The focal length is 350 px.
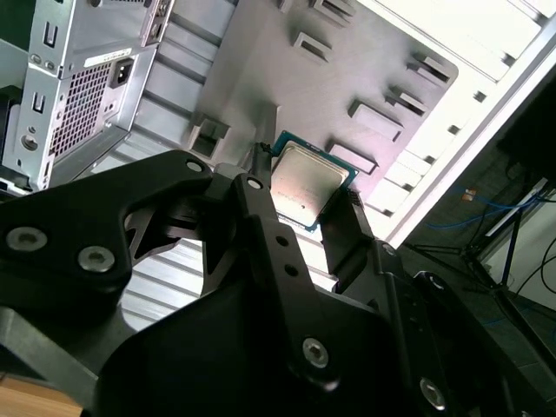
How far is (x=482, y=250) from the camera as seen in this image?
1.356 meters

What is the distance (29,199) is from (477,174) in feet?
4.969

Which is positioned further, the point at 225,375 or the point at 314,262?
the point at 314,262

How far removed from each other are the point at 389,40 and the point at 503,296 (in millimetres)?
1127

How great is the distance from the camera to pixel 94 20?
186mm

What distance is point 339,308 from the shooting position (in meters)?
0.087

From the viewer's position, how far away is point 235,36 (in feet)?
1.047

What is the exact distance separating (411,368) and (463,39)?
35.0 centimetres

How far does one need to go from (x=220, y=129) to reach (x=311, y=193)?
0.228 metres

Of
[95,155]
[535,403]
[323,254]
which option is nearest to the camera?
[535,403]

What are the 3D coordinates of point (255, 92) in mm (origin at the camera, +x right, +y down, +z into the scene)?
(-21, -115, 344)

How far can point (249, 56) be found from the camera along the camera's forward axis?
32.8 cm

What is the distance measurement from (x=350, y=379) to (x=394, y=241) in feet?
1.312

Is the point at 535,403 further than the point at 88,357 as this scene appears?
Yes

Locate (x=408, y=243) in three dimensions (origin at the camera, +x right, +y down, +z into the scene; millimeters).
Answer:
(559, 154, 1454)

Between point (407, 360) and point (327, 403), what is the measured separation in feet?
0.073

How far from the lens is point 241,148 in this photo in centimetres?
37.5

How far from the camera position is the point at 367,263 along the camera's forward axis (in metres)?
0.119

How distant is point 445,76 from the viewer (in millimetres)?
320

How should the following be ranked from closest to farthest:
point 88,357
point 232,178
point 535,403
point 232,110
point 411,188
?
point 88,357, point 535,403, point 232,178, point 232,110, point 411,188

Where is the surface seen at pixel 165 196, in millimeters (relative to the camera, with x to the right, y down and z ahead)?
(-31, -3, 95)

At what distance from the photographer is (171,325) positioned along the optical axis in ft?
0.211
